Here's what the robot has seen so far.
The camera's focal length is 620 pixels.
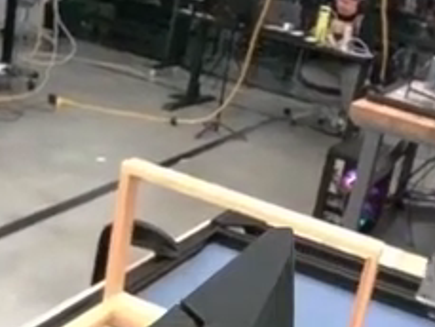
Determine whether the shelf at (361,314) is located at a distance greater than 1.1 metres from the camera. nope
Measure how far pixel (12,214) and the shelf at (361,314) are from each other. 2.33 metres
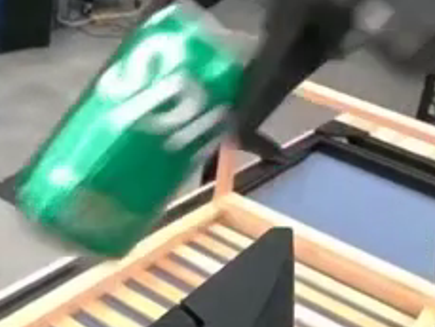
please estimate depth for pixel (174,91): 0.27 metres
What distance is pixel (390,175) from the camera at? 0.79 metres
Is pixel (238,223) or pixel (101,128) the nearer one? pixel (101,128)
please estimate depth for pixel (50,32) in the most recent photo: 3.59 metres
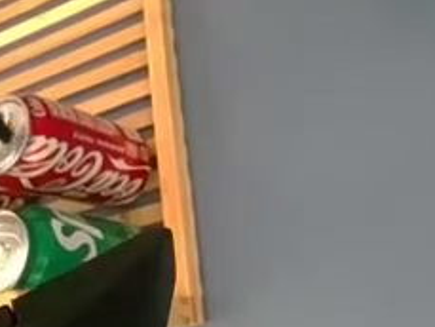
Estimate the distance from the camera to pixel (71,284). 0.09 metres
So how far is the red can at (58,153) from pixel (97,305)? 0.34 metres
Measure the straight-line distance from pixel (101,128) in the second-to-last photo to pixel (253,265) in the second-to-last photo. 0.20 metres
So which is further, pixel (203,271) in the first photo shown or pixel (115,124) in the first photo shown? pixel (115,124) in the first photo shown
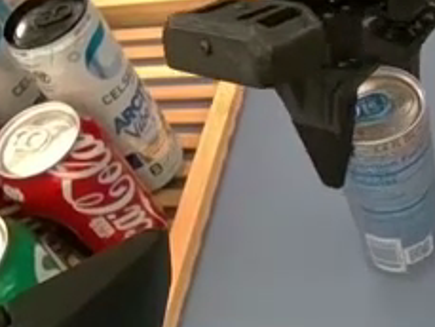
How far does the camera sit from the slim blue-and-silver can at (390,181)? 0.30 metres
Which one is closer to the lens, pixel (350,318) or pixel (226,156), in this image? pixel (350,318)
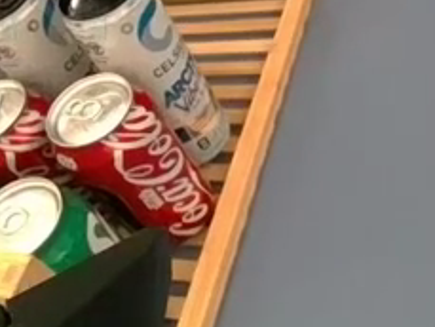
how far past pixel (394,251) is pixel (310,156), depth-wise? 0.07 metres
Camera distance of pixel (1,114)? 0.38 metres
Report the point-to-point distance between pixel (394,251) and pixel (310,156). 0.10 metres
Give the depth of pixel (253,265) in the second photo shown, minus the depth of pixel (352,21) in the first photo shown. -3.81 metres
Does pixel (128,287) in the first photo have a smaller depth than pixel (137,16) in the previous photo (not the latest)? nope
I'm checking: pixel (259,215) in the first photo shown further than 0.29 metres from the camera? yep
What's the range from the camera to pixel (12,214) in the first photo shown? 2.65 metres
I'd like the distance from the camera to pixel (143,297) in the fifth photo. 0.10 metres
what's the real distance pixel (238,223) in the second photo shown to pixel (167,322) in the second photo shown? 0.56 metres
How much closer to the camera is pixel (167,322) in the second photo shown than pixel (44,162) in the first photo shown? 3.18 metres
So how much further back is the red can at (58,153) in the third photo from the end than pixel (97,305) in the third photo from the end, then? 0.33 metres
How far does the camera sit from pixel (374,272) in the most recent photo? 0.37 metres
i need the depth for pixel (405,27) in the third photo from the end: 0.42 metres
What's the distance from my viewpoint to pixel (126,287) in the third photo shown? 0.09 metres
